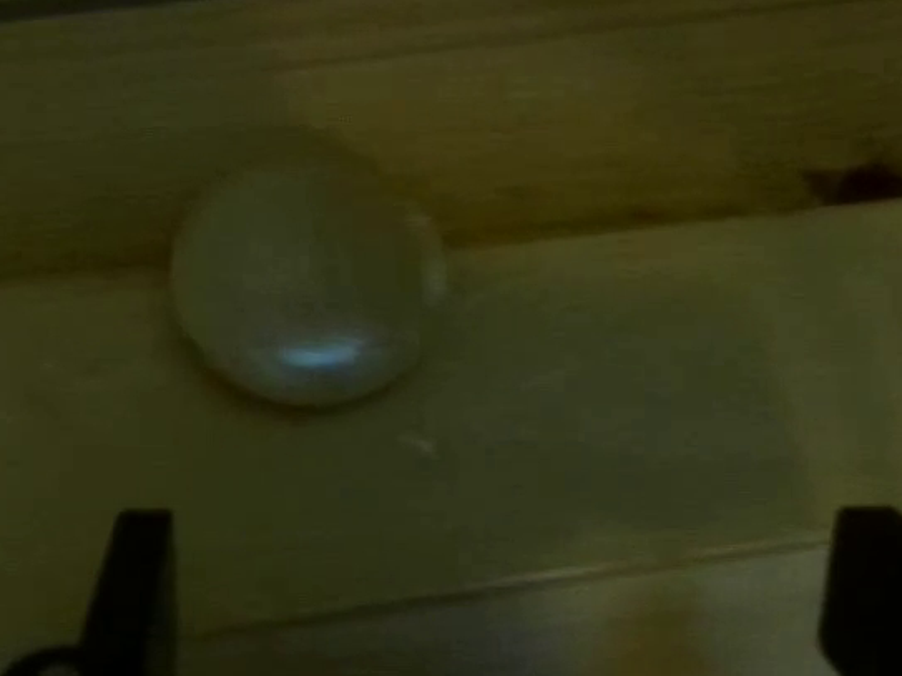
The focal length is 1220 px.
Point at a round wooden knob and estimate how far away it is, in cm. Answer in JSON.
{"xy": [306, 283], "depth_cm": 19.1}
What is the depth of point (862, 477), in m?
0.197
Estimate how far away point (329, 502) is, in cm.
19.3
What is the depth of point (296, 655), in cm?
18.3
